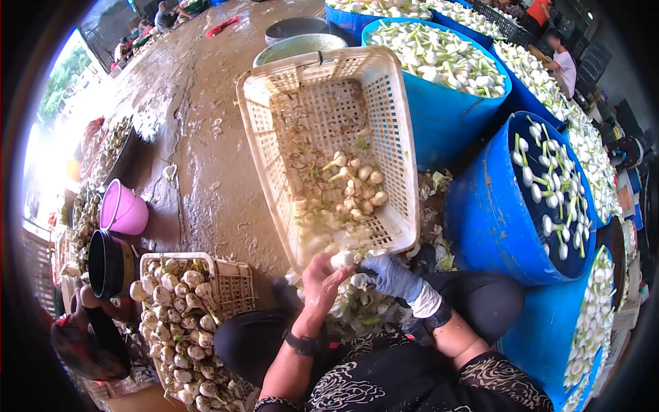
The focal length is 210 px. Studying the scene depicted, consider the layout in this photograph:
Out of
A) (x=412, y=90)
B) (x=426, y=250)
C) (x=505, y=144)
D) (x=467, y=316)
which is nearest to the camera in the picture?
(x=467, y=316)

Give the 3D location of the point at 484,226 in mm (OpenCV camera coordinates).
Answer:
(401, 51, 499)

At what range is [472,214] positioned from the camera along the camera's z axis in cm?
55.9

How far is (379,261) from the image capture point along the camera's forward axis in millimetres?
352

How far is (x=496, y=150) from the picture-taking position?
43.6 cm

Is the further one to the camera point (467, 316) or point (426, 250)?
point (426, 250)

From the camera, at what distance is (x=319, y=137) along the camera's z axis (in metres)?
0.659

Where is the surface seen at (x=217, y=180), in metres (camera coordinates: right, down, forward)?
(-0.557, -0.125, 0.800)

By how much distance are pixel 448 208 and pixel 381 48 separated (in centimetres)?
61.5

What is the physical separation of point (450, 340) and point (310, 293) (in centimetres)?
26.6

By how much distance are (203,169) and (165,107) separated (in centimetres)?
77.2

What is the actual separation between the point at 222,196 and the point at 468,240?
95.1 centimetres

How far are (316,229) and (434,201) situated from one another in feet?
1.590

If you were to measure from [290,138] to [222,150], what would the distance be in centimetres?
46.4

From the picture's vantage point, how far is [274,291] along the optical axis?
658 mm

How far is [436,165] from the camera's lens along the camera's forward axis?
833mm

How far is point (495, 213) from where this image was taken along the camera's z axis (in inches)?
17.54

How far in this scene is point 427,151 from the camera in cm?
76.6

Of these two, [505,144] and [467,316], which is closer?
[467,316]

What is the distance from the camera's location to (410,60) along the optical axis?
0.483 meters

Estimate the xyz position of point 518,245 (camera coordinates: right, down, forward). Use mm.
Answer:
(436, 92, 384)

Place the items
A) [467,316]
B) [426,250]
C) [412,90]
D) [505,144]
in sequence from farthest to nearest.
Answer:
[426,250] > [412,90] > [505,144] > [467,316]
